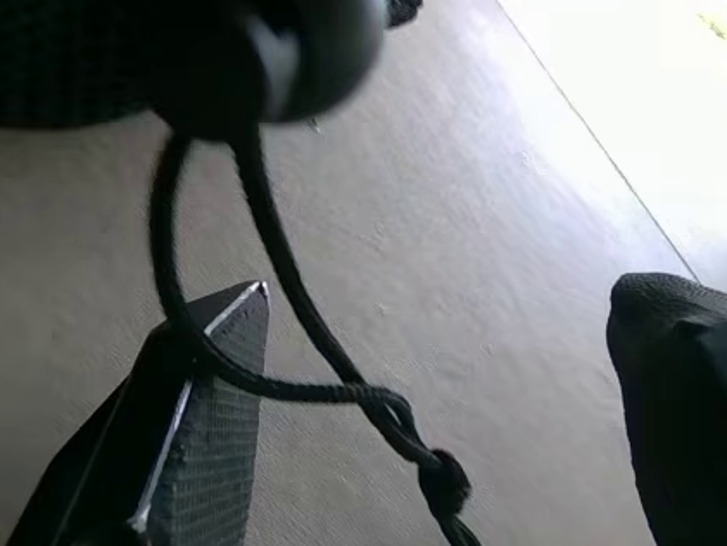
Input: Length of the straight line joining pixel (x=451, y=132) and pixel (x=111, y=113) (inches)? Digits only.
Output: 6.1
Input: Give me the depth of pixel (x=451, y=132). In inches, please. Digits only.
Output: 8.1
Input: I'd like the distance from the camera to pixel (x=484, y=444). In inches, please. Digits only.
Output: 5.1
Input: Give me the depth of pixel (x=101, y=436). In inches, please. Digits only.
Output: 2.7
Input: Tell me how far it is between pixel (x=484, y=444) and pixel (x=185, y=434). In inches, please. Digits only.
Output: 3.0
